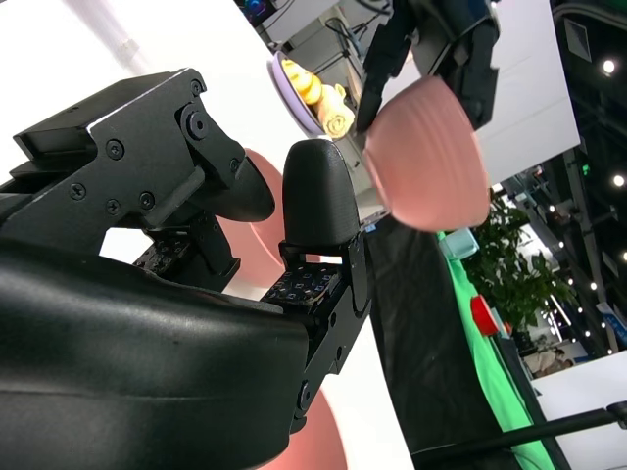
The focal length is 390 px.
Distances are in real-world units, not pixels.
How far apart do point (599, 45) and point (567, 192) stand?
64.70 inches

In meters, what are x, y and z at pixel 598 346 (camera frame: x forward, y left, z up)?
(4.692, -3.465, -1.340)

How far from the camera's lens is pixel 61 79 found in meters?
0.261

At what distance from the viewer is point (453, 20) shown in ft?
0.844

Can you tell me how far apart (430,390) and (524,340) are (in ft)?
12.470

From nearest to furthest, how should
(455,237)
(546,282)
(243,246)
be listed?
(243,246)
(455,237)
(546,282)

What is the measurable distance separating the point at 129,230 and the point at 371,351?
1.356 ft

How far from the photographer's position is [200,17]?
0.566 meters

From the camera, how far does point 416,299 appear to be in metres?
1.012

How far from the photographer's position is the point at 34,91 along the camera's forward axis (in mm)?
236

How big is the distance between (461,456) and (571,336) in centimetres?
462.8

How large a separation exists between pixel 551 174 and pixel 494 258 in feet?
5.076

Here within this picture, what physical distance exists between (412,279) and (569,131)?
1.971 m

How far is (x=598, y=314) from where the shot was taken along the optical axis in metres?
4.723

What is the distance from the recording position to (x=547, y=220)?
4534 mm

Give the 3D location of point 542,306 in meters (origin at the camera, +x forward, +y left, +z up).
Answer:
(3.579, -2.112, -0.652)

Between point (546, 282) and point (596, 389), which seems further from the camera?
point (546, 282)

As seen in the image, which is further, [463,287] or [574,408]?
[574,408]

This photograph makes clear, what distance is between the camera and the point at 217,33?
0.590 metres

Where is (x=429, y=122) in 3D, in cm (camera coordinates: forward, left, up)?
(26.0, -7.6, 7.7)

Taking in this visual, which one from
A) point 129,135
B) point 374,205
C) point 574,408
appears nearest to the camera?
point 129,135

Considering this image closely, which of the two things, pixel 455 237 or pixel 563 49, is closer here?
pixel 455 237

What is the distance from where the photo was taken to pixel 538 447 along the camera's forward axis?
766 millimetres
